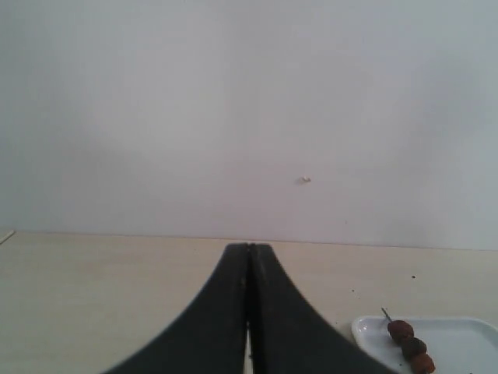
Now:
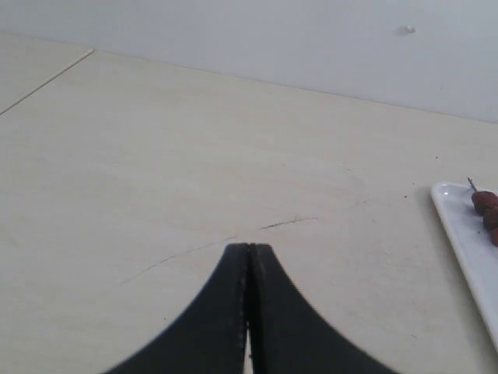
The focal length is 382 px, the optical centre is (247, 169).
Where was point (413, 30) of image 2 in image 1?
[309, 180]
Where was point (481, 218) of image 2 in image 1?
[399, 349]
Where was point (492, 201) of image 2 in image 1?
[405, 330]
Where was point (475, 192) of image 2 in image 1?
[390, 322]
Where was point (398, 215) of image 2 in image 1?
hidden
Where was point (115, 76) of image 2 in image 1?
[36, 256]
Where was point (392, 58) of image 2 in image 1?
[298, 203]
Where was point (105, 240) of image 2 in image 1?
out of view
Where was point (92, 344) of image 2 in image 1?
out of view
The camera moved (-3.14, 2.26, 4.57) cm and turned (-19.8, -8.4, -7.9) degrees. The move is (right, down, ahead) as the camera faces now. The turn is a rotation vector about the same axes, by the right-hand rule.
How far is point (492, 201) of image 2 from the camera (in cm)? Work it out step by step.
In image 1: (405, 330)
Lens distortion: small
Without the rotation = (405, 330) rotated by (19.8, 8.4, 7.9) degrees = (442, 218)
Parallax in x = 442 - 492 = -50 px
Pixels from centre = 442 - 247 = 195 px
Depth = (focal length · move right - pixels from centre · move ahead) / parallax = (382 · (-3.14) - 195 · 4.57) / (-50) = (-1199.48 - 891.15) / (-50) = -2090.63 / (-50) = 41.8 cm
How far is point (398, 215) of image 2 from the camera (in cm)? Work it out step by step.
In image 1: hidden, so can't triangulate
Depth ≈ 42.2 cm
